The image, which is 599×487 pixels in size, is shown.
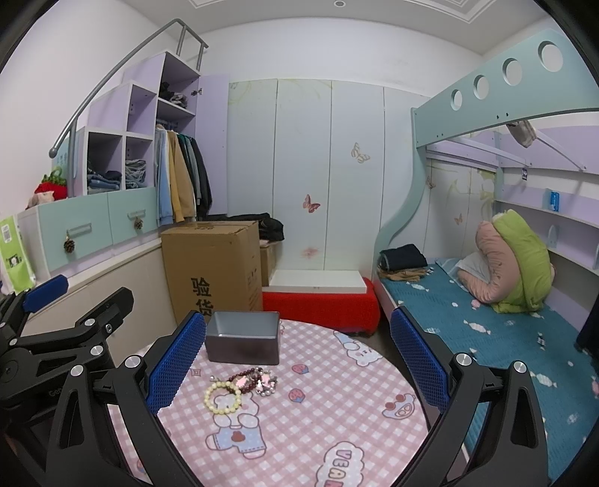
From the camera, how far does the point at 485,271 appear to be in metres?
1.111

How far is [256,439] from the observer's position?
0.246 m

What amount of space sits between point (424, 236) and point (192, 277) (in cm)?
166.5

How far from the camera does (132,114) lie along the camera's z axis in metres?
0.986

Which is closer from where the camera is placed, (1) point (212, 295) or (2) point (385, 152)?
(1) point (212, 295)

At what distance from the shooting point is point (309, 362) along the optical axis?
42.2 cm

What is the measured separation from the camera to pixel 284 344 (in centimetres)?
47.7

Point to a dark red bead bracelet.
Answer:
[251, 377]

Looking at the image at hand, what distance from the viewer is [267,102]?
148.3cm

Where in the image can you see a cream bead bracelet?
(222, 396)

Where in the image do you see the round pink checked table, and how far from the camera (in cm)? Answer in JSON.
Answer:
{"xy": [337, 423], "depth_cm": 27.4}

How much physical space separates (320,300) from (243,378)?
1139 millimetres

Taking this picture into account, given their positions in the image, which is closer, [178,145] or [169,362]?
[169,362]

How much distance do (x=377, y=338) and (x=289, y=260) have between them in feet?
2.938

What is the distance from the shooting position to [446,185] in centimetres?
151.3

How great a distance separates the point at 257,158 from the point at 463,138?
1.448m

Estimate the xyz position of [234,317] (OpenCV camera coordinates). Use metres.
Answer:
(-0.133, 0.150, 0.484)

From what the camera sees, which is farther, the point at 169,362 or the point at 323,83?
the point at 323,83

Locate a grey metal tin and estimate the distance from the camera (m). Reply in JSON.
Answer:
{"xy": [243, 339], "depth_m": 0.392}

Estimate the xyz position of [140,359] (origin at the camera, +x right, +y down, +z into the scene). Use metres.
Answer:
(-0.058, 0.041, 0.064)

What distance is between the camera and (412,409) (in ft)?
0.908
